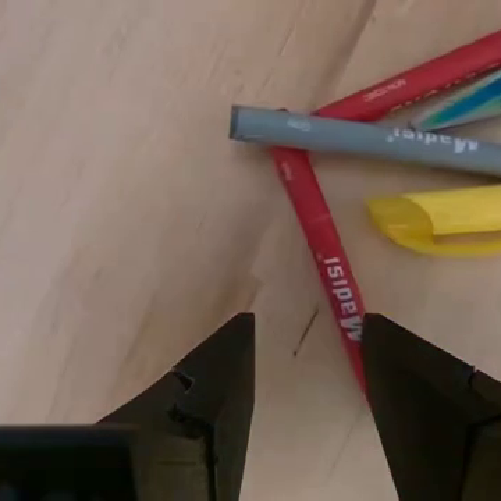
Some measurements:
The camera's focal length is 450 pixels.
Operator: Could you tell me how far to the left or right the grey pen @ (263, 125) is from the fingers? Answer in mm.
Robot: Left 12 millimeters.
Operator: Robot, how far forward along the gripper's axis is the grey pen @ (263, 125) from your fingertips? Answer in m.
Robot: 0.010 meters.
